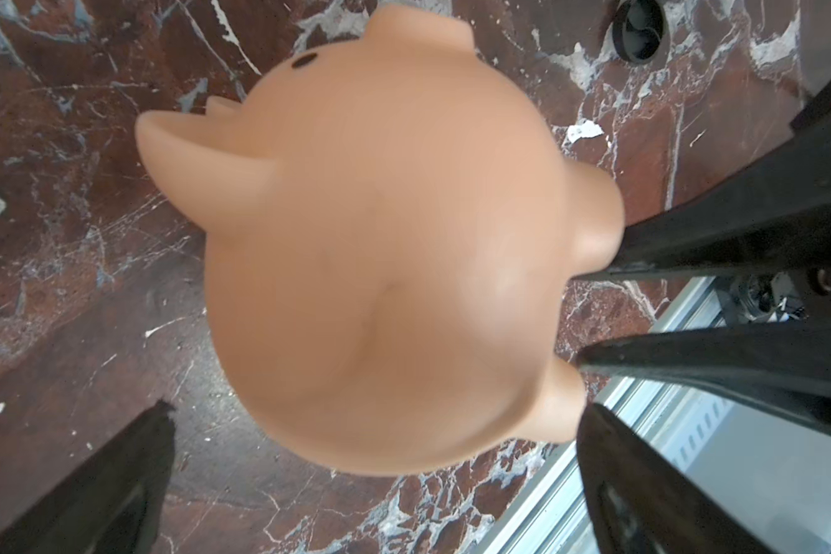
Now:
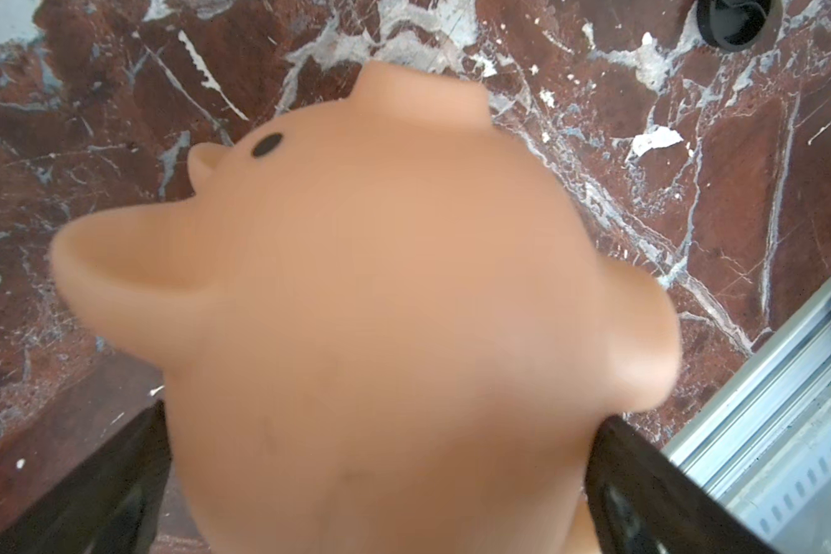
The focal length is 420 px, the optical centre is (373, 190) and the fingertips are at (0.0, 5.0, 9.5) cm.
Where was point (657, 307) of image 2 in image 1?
[607, 197]
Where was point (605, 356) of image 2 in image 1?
[571, 235]
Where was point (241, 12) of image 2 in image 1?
out of view
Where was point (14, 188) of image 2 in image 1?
[32, 114]
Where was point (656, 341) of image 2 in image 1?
[605, 223]
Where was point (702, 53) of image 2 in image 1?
[616, 64]
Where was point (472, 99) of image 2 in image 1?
[467, 35]
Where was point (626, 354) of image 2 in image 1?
[585, 232]
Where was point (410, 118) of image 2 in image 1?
[424, 40]
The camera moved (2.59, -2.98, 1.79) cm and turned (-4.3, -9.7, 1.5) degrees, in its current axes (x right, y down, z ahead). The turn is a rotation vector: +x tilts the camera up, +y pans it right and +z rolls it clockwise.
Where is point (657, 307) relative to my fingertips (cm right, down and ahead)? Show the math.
Match in image 1: (607, 197)
Lens distortion: small
Without the rotation = (607, 197) rotated by (4.3, 9.7, -1.5) degrees = (711, 156)
Disparity in y = 156 − 307 = -151 px
Pixels from centre = 156 − 190 = -34 px
Depth = (focal length × move down − pixels from centre × move ahead) ÷ disparity = (420 × (-2.98) − (-34) × 1.79) ÷ (-151) = (-1251.6 − (-60.86)) ÷ (-151) = -1190.74 ÷ (-151) = 7.9 cm
Right of the camera = (x − centre x) × depth ÷ focal length = (657 − 373) × 7.9 ÷ 420 = 5.3 cm
Down from the camera = (y − centre y) × depth ÷ focal length = (307 − 190) × 7.9 ÷ 420 = 2.2 cm
Offset = (right, down, depth) − fingertips = (5.3, 2.2, 7.9) − (0.0, 5.0, 9.5) = (5.3, -2.8, -1.6) cm
Between the fingers? no
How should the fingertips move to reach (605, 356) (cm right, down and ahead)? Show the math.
Match in image 1: (571, 235)
Lens distortion: small
Without the rotation = (571, 235) rotated by (4.3, 9.7, -1.5) degrees = (666, 200)
Disparity in y = 200 − 356 = -156 px
Pixels from centre = 200 − 190 = 10 px
Depth = (focal length × move down − pixels from centre × move ahead) ÷ disparity = (420 × (-2.98) − 10 × 1.79) ÷ (-156) = (-1251.6 − 17.9) ÷ (-156) = -1269.5 ÷ (-156) = 8.1 cm
Right of the camera ≈ 4.5 cm
Down from the camera ≈ 3.0 cm
Offset = (right, down, depth) − fingertips = (4.5, 3.0, 8.1) − (0.0, 5.0, 9.5) = (4.5, -2.0, -1.4) cm
Between the fingers? no
